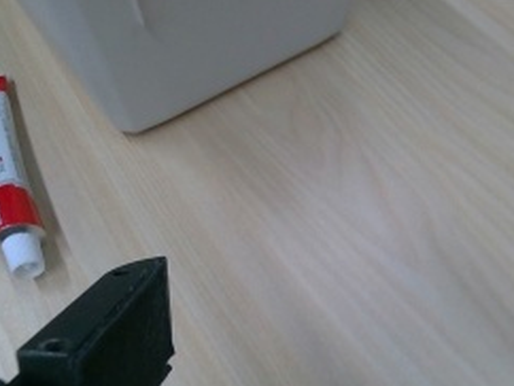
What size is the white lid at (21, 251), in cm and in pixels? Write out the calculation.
Actual size ≈ 1.9 cm
Edges: (18, 234), (27, 276)
Size in the image = √((27 − 18)² + (276 − 234)²) = 43 px
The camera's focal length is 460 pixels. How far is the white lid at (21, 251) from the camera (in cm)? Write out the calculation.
Distance from the camera = focal length × actual size / size in the image = 460 × 1.9 / 43 = 20.3 cm
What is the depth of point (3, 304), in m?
0.206
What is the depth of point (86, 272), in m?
0.214
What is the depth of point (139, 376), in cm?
8.1
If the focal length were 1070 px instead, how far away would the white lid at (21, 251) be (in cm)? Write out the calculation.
Distance from the camera = focal length × actual size / size in the image = 1070 × 1.9 / 43 = 47.3 cm
